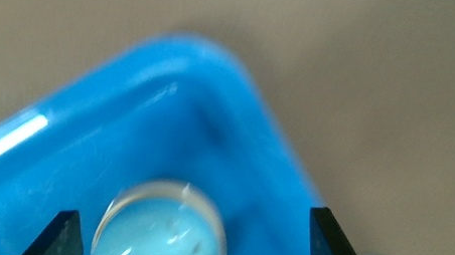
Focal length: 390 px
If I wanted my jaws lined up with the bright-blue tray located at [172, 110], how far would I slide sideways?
0.013 m left.
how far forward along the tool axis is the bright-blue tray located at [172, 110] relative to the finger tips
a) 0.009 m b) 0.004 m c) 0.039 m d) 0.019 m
c
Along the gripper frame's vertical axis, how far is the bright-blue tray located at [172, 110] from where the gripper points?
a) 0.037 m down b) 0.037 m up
b
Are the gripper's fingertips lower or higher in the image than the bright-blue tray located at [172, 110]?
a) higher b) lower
b
